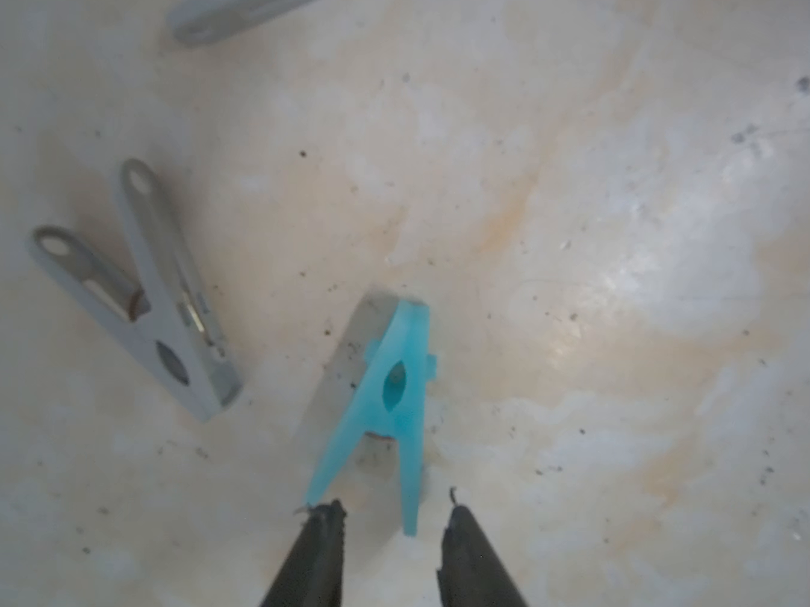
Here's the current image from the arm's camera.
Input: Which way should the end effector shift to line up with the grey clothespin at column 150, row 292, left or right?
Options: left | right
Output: left
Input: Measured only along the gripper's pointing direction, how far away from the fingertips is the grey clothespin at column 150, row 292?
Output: 1.3 cm.
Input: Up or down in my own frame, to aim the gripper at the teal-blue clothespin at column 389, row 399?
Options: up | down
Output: up
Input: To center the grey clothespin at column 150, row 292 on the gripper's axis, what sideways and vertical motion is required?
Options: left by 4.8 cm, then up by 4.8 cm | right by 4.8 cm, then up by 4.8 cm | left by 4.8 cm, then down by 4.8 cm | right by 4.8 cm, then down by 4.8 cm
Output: left by 4.8 cm, then up by 4.8 cm
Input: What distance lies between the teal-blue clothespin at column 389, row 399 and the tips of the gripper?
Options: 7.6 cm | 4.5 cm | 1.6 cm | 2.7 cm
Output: 2.7 cm
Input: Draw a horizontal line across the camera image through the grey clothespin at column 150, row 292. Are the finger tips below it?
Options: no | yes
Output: yes
